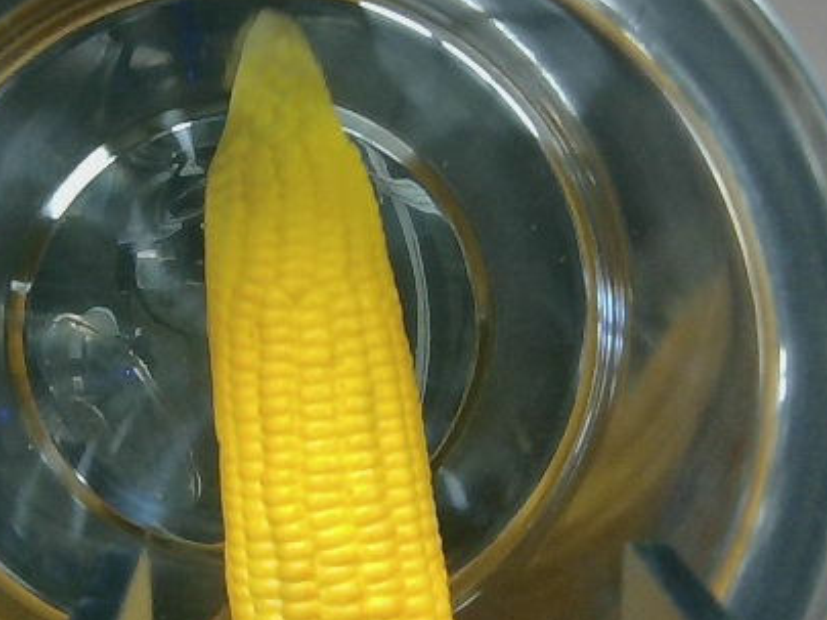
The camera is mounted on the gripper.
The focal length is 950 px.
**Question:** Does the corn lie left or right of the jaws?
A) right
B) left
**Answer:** B)

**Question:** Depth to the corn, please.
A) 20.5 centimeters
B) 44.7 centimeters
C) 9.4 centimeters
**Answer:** A)

